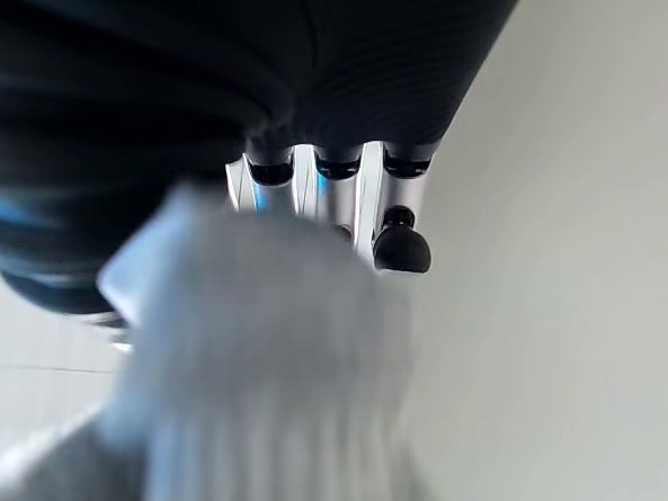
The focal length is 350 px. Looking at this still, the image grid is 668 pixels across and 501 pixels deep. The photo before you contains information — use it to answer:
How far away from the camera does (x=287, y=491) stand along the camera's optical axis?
0.219 feet

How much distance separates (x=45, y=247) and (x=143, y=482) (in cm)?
4.3

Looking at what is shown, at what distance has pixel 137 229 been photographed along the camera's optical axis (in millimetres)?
65

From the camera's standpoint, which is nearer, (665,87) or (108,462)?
(108,462)

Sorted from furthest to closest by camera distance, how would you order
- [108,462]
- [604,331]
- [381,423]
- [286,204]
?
[604,331]
[286,204]
[381,423]
[108,462]

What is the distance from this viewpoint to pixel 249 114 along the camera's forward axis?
0.208ft

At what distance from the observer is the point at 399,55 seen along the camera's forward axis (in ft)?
0.221

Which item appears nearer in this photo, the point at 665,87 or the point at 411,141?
the point at 411,141

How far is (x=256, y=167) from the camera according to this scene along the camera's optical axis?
12.8 cm

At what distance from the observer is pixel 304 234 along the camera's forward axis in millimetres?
83

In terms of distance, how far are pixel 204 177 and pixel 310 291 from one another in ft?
0.102

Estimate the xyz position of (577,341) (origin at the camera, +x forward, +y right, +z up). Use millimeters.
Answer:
(509, 345, -130)

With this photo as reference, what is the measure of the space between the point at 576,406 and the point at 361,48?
0.604m

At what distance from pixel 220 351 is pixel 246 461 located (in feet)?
0.065

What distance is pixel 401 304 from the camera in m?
0.086

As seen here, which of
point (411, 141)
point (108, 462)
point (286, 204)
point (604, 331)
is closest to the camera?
point (108, 462)

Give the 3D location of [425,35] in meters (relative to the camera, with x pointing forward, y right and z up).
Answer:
(0.064, 0.016, 0.037)

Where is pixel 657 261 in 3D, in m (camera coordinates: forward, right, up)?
(0.485, 0.430, -0.016)

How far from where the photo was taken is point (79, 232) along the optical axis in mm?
60

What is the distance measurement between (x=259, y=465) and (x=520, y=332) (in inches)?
22.46

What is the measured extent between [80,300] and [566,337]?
59.7 centimetres

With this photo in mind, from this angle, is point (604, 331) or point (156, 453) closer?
point (156, 453)

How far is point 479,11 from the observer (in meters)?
0.062
